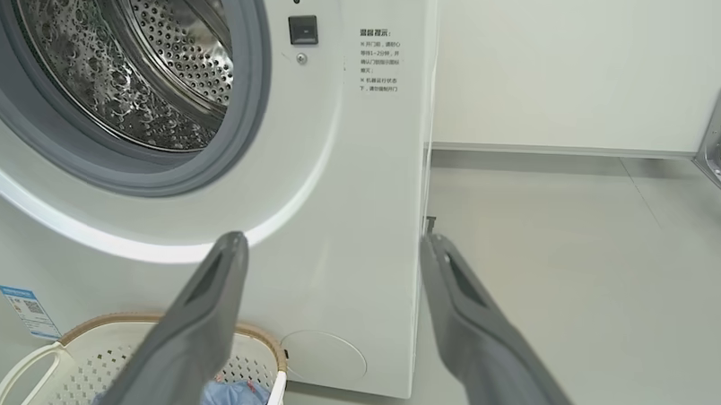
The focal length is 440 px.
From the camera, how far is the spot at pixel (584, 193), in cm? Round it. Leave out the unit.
99
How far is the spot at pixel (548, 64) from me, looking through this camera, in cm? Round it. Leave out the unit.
90
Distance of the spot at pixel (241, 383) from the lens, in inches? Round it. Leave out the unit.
21
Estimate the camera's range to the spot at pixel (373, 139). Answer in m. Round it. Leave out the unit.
0.35
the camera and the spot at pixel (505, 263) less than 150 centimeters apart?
yes
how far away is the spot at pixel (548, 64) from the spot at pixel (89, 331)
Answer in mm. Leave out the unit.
902
